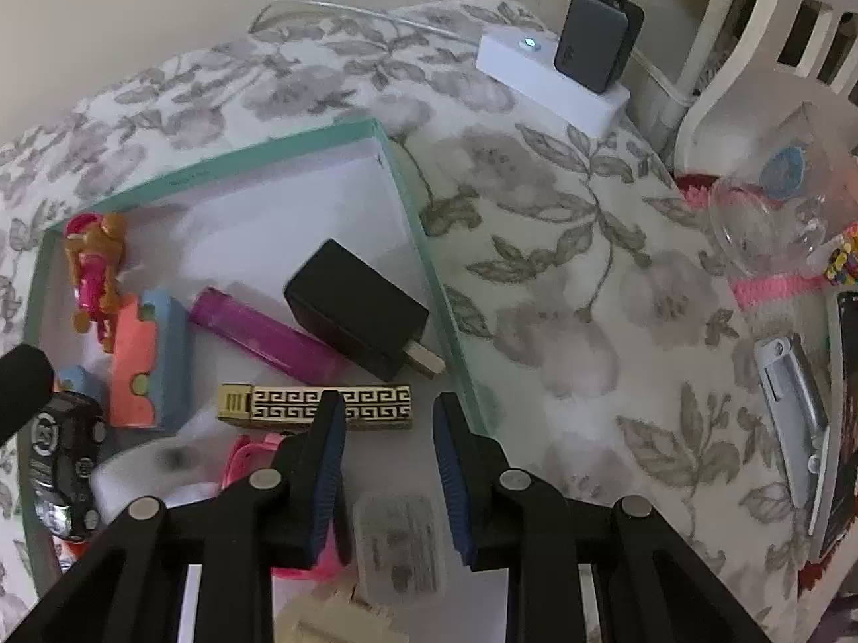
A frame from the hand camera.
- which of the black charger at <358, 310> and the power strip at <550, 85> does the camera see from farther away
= power strip
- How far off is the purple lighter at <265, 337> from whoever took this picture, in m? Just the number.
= 0.179
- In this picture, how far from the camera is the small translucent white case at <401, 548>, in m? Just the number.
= 0.111
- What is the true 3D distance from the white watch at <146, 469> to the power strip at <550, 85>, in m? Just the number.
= 0.321
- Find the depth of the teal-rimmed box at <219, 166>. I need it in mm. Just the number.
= 214
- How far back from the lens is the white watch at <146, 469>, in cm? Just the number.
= 12.2
